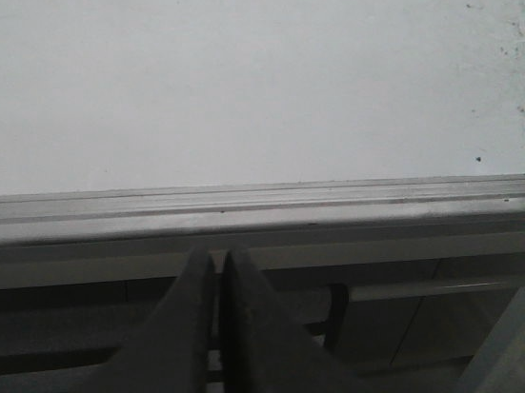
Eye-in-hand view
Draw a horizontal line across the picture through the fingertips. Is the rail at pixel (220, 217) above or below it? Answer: In the picture, the rail at pixel (220, 217) is above the fingertips.
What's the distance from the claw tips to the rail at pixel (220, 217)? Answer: 3.3 in in a straight line.
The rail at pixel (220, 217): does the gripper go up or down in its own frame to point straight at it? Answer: You'd move down.
